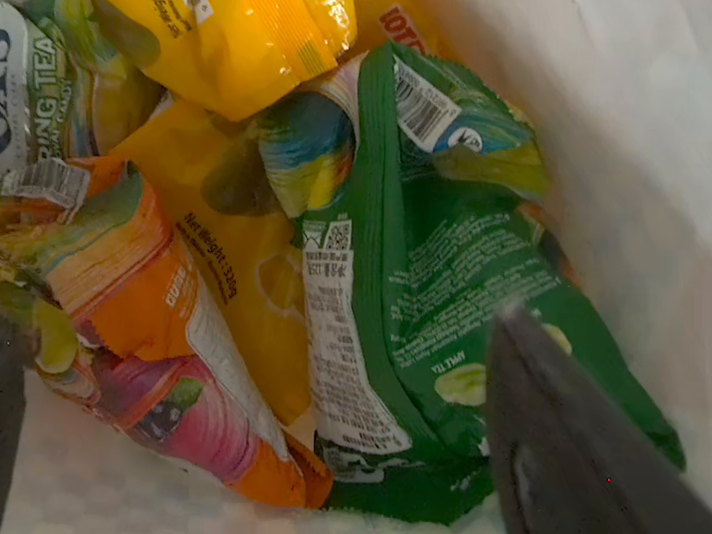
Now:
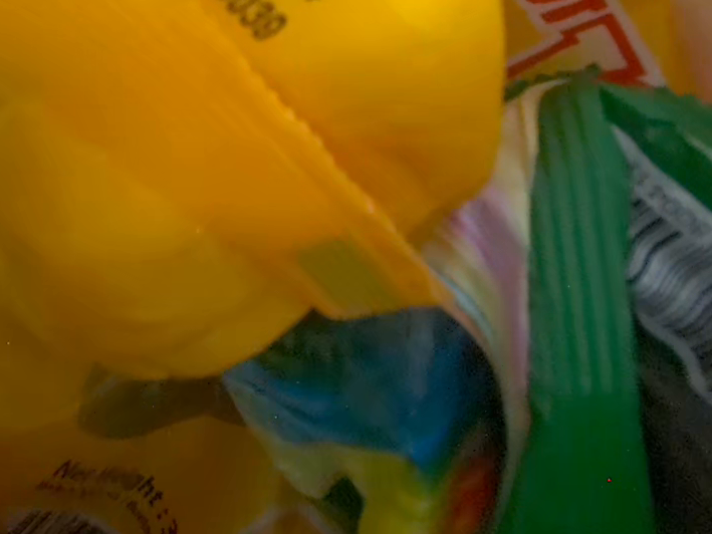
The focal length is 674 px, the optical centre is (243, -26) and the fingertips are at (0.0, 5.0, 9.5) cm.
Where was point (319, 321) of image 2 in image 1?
[302, 89]
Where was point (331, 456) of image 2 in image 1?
[299, 168]
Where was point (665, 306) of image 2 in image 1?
[406, 113]
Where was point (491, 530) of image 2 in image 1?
[347, 164]
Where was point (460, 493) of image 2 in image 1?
[341, 162]
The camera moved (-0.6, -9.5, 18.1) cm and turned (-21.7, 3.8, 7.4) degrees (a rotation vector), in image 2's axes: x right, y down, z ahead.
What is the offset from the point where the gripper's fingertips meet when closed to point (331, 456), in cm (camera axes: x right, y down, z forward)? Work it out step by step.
Same point in image 1: (299, 168)
Lens distortion: small
Without the rotation = (299, 168) rotated by (21.7, -3.8, -7.4) degrees = (260, -98)
Disparity in y = -98 - 456 = -554 px
Pixels from centre = -98 - (-26) = -72 px
Depth = (focal length × move down - pixels from centre × move ahead) / disparity = (674 × (-9.5) - (-72) × 18.1) / (-554) = (-6403 - (-1303.2)) / (-554) = -5099.8 / (-554) = 9.2 cm
Right of the camera ≈ 1.2 cm
Down from the camera ≈ 6.2 cm
Offset = (right, down, depth) - fingertips = (1.2, 6.2, 9.2) - (0.0, 5.0, 9.5) = (1.2, 1.2, -0.3) cm
Between the fingers? yes
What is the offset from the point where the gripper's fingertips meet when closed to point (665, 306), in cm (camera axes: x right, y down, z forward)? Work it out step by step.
Same point in image 1: (406, 113)
Lens distortion: small
Without the rotation = (406, 113) rotated by (21.7, -3.8, -7.4) degrees = (359, -164)
Disparity in y = -164 - 306 = -470 px
Pixels from centre = -164 - (-26) = -138 px
Depth = (focal length × move down - pixels from centre × move ahead) / disparity = (674 × (-9.5) - (-138) × 18.1) / (-470) = (-6403 - (-2497.8)) / (-470) = -3905.2 / (-470) = 8.3 cm
Right of the camera ≈ 5.2 cm
Down from the camera ≈ 3.8 cm
Offset = (right, down, depth) - fingertips = (5.2, 3.8, 8.3) - (0.0, 5.0, 9.5) = (5.2, -1.2, -1.2) cm
Between the fingers? no
